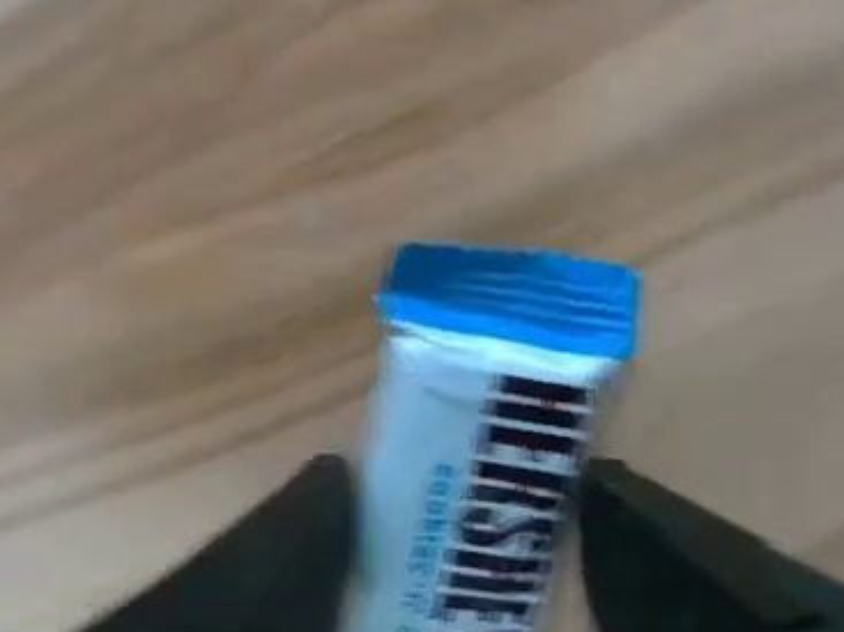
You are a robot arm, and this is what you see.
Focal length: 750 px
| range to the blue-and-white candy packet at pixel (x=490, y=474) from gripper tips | 1.9 centimetres |
